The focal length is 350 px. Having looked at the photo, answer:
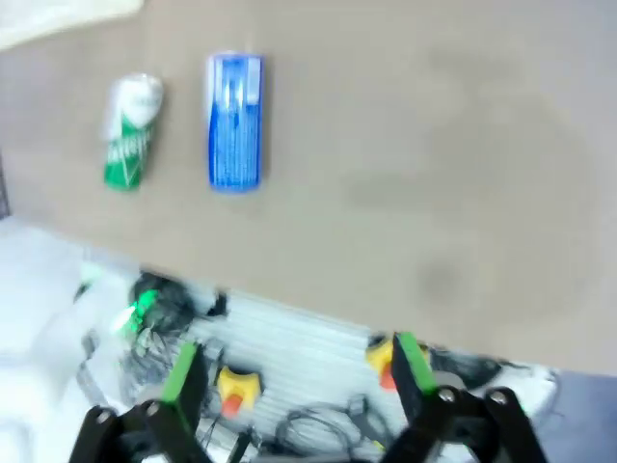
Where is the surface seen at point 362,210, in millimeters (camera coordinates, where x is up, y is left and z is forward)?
(30, -56, 353)

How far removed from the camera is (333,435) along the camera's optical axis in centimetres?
73.4

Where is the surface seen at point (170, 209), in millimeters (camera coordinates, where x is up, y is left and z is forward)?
(39, 176, 421)

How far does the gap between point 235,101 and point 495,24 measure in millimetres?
250

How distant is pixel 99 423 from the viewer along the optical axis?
8.0 cm

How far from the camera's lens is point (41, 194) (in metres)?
0.491

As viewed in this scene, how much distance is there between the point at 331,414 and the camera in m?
0.702

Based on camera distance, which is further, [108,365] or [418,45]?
[108,365]

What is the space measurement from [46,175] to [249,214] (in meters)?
0.394

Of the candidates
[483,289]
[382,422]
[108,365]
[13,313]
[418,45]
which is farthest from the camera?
[13,313]

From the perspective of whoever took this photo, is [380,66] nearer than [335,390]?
Yes

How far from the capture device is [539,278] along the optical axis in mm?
325

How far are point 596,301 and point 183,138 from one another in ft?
1.739

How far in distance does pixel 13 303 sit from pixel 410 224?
5.589 ft

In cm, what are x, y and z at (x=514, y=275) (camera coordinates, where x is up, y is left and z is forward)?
(-3.8, -22.7, 33.3)

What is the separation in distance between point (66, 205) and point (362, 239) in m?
0.479

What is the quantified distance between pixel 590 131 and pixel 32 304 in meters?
1.898

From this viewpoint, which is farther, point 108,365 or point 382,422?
point 108,365

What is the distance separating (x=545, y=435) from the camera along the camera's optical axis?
1.460 m

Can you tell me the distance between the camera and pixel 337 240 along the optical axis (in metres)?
0.376

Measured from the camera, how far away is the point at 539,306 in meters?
0.337

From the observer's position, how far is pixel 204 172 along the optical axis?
0.383 metres

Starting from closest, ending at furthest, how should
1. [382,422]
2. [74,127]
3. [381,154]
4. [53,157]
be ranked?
[381,154], [74,127], [53,157], [382,422]
